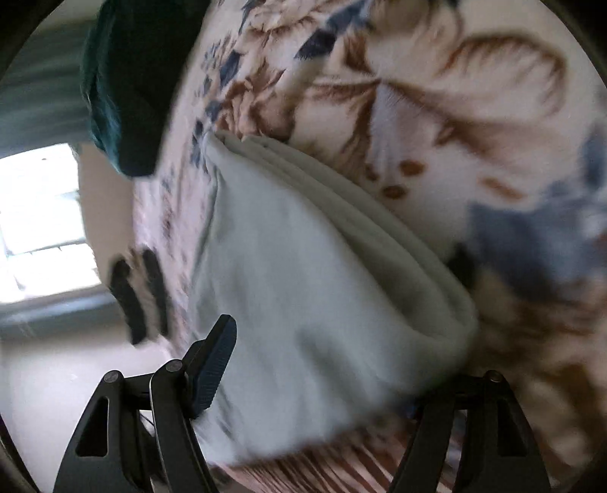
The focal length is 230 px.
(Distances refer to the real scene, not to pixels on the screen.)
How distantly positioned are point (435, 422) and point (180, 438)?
0.073 meters

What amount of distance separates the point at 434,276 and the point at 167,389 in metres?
0.108

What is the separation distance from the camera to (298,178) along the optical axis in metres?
0.116

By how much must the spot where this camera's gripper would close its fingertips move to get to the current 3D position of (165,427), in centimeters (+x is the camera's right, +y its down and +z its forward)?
(-4.1, 1.3, -8.3)

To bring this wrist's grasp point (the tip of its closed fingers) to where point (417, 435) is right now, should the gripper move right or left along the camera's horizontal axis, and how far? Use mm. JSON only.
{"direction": "right", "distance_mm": 32}

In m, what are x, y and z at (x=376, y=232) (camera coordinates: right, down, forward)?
(0.032, -0.011, 0.094)

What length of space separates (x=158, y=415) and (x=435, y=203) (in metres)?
0.127

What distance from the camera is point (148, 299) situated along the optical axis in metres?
0.624

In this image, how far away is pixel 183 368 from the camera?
0.075m

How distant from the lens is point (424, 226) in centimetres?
9.0

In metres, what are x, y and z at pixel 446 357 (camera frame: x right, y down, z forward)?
(0.051, 0.035, 0.066)

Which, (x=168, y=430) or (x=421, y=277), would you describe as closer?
(x=168, y=430)

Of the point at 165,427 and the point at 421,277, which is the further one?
the point at 421,277

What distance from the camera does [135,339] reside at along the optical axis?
62.2 cm

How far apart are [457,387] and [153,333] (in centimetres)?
85.0

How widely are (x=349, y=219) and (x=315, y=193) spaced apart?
2.2 cm

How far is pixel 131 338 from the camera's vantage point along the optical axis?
2.026ft

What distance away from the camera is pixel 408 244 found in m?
0.089

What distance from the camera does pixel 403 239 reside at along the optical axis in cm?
9.0

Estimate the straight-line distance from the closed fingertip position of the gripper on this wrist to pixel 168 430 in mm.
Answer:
93

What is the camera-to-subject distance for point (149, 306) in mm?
630

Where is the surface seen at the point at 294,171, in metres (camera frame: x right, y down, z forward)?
(-0.003, -0.046, 0.119)
